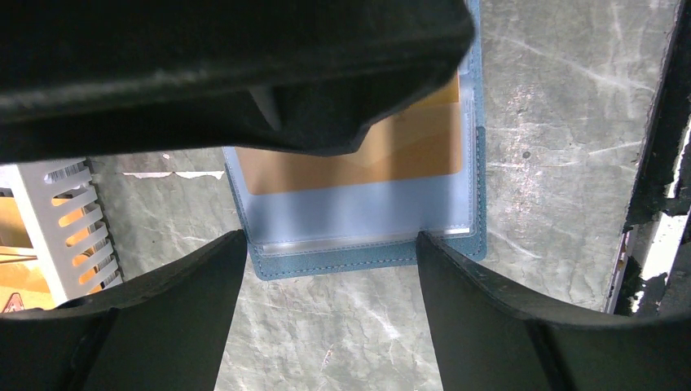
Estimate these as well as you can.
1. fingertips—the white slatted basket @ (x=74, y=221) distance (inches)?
4.5 inches
